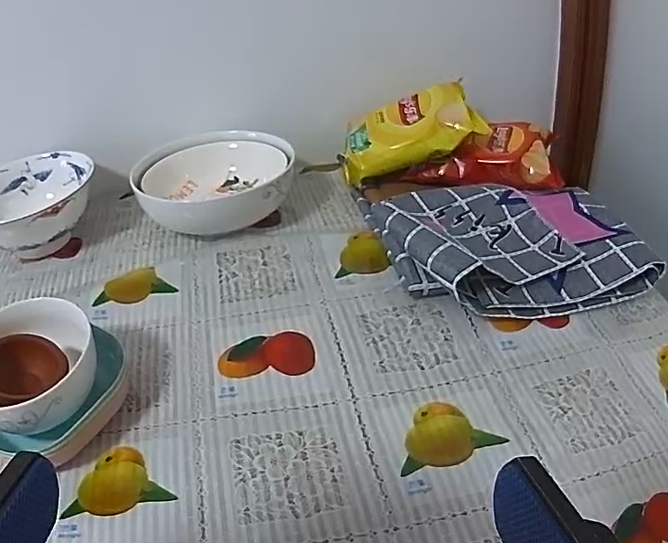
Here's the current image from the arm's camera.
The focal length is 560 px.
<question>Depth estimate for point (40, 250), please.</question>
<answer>23.6 inches.</answer>
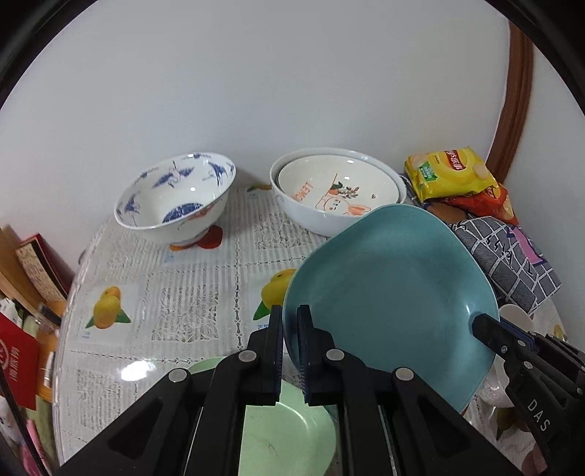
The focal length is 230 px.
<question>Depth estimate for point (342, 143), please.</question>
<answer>14.3 inches.</answer>
